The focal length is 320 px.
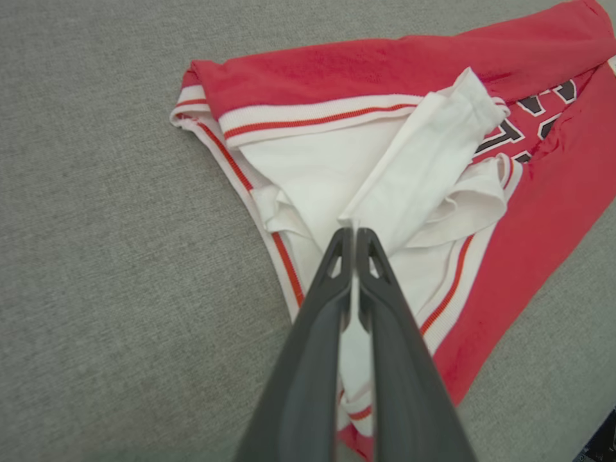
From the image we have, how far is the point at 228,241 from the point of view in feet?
0.487

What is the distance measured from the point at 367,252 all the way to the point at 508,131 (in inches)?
6.73

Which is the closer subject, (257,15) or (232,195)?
(232,195)

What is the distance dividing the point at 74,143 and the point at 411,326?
0.554ft

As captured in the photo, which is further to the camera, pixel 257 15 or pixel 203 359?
pixel 257 15

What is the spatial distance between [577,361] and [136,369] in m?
0.232

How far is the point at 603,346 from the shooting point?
0.175 metres

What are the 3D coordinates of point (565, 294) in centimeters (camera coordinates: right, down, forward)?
(15.8, 3.9, 17.4)

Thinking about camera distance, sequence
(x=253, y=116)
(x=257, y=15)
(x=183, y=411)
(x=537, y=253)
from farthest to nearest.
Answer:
(x=257, y=15)
(x=537, y=253)
(x=253, y=116)
(x=183, y=411)

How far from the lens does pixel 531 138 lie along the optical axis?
196 mm

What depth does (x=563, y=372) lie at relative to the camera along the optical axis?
0.164 metres

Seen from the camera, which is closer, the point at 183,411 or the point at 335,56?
the point at 183,411

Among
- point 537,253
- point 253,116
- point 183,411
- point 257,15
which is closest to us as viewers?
point 183,411

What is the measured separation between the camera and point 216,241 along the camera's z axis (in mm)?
148

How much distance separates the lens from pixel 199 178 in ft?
0.512

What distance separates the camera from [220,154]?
15.5 cm

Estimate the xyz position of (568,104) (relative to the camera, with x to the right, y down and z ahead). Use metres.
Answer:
(0.206, -0.101, 0.219)

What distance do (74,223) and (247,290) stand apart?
0.256 feet

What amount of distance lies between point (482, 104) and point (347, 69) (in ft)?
0.247

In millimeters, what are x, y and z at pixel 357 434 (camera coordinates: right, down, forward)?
(20, 85, 129)

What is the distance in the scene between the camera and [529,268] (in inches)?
6.56

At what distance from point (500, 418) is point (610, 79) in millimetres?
305

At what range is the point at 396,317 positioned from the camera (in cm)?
7.1
